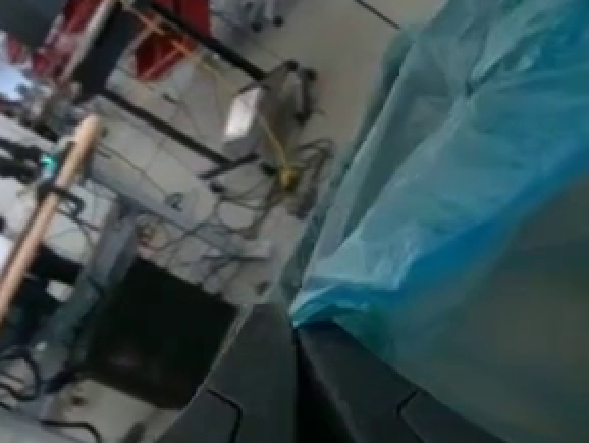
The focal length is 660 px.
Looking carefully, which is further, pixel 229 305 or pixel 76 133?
pixel 229 305

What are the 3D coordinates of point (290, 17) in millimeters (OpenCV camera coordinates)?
(-30, -1188, 3857)

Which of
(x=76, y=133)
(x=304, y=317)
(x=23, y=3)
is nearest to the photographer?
(x=304, y=317)

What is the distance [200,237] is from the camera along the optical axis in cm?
277.0

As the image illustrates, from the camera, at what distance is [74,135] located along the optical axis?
222.9 centimetres

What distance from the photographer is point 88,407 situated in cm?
334.2

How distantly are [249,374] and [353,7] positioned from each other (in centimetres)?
327.9

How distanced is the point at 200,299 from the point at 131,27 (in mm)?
1245

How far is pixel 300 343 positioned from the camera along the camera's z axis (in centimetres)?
8.8

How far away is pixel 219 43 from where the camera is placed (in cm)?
333.4

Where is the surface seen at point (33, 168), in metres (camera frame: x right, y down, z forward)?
(-0.956, -0.194, 2.347)

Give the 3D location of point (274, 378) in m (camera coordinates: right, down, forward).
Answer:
(-0.002, 0.018, 0.075)

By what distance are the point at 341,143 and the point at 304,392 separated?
8.358ft

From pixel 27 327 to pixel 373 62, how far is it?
5.802ft

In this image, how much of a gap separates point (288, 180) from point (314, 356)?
271.2cm

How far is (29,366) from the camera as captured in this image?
240.8 cm

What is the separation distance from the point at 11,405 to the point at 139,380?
0.581 m

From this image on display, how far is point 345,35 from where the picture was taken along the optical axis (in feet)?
10.120

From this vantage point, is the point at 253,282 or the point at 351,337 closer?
the point at 351,337

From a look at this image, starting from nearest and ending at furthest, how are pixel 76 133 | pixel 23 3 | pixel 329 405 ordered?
pixel 329 405 → pixel 76 133 → pixel 23 3

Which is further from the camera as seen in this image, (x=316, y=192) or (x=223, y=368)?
(x=316, y=192)

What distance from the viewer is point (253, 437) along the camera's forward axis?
62 mm

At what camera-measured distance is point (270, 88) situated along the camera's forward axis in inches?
122.45
